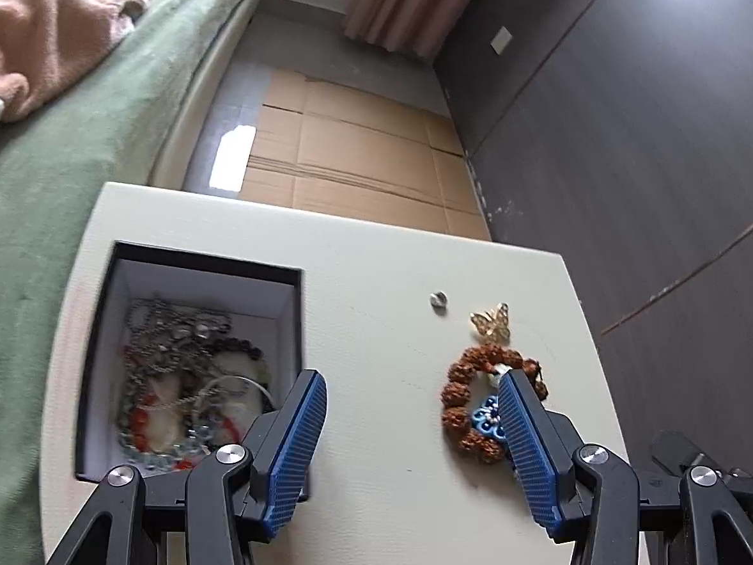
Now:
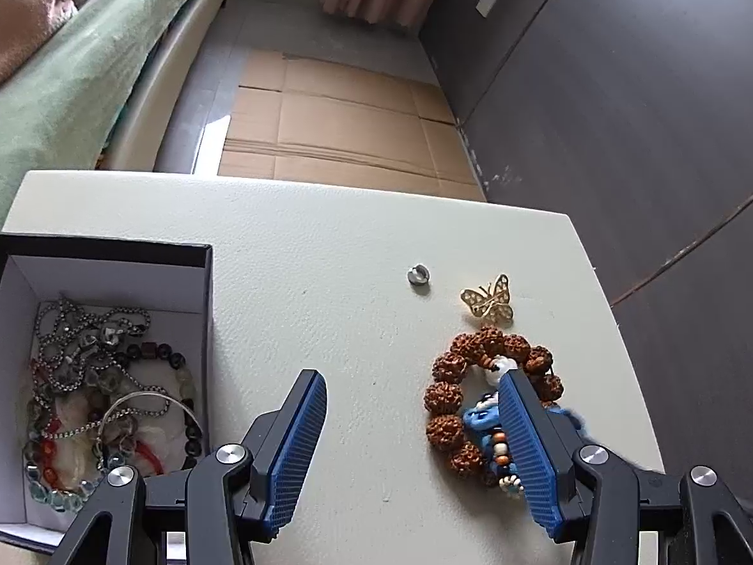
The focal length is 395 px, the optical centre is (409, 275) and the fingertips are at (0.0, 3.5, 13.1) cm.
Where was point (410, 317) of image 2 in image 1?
[430, 332]
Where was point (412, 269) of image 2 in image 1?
[434, 294]
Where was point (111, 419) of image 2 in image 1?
[205, 395]
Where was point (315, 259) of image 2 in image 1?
[359, 282]
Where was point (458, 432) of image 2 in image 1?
[467, 420]
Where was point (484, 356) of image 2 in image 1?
[488, 364]
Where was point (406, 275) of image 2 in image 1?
[429, 299]
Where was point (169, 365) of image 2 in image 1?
[249, 357]
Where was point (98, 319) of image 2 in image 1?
[189, 317]
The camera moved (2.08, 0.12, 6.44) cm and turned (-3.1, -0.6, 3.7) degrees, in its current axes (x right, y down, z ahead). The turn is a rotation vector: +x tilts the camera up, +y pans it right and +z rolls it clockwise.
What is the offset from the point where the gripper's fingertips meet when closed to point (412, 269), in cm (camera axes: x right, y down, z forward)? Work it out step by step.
Same point in image 1: (434, 294)
Lens distortion: small
Without the rotation = (434, 294) rotated by (3.1, 0.6, -3.7) degrees = (439, 271)
Parallax in x = 439 - 412 = 27 px
Pixels from centre = 439 - 409 = 30 px
Depth = (focal length · move right - pixels from centre · move ahead) / parallax = (395 · 2.08 - 30 · 6.44) / 27 = (821.6 - 193.2) / 27 = 628.4 / 27 = 23.3 cm
Right of the camera = (x - centre x) · depth / focal length = (412 - 409) · 23.3 / 395 = 0.2 cm
Down from the camera = (y - centre y) · depth / focal length = (269 - 275) · 23.3 / 395 = -0.4 cm
From the fingertips = (right, down, depth) - fingertips = (0.2, -0.4, 23.3) - (0.0, 3.5, 13.1) = (0.2, -3.9, 10.2) cm
Would the fingertips close on that exact spot? no
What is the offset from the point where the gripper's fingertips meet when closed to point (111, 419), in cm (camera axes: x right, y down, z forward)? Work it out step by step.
Same point in image 1: (205, 395)
Lens distortion: too large to triangulate
Estimated depth ≈ 12.2 cm
Right of the camera ≈ -12.5 cm
Down from the camera ≈ 6.0 cm
From the fingertips = (right, down, depth) - fingertips = (-12.5, 6.0, 12.2) - (0.0, 3.5, 13.1) = (-12.5, 2.5, -0.9) cm
Would the fingertips close on that exact spot? no
